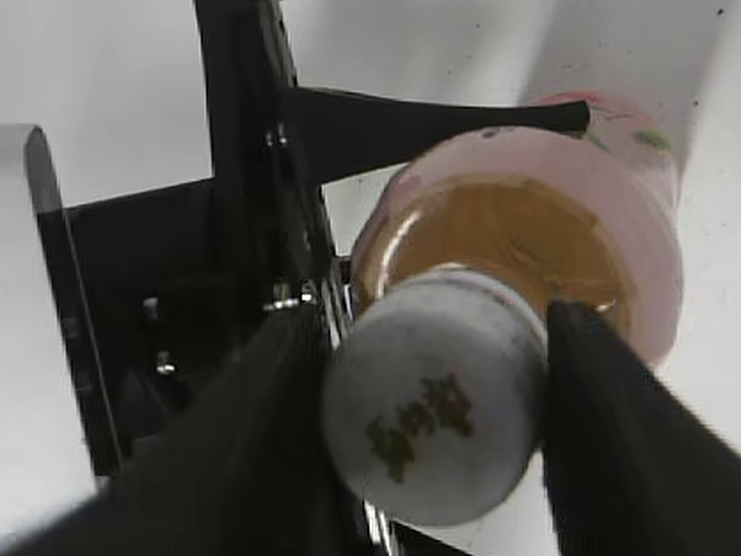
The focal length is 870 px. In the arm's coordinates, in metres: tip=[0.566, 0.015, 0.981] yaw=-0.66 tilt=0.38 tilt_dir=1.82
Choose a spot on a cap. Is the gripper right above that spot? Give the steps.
Cap: at (429, 407)
Going straight down, the gripper lands at: (438, 370)
Offset right in the picture ~ 0.004 m
Offset up in the picture ~ 0.002 m
Picture right, in the arm's axes = (cos(yaw), sin(yaw)) = (cos(-0.66), sin(-0.66)) = (0.790, -0.613)
Picture up, in the arm's axes = (-sin(yaw), cos(yaw)) = (0.613, 0.790)
Move = offset right * picture right + offset up * picture up = 0.004 * (0.790, -0.613) + 0.002 * (0.613, 0.790) = (0.004, -0.001) m
Target = tip + move = (0.566, 0.015) + (0.004, -0.001) = (0.570, 0.014) m
Length of the move = sqrt(0.004**2 + (-0.001)**2) = 0.004 m
Lined up (within 0.02 m)? 0.004 < 0.02, so yes
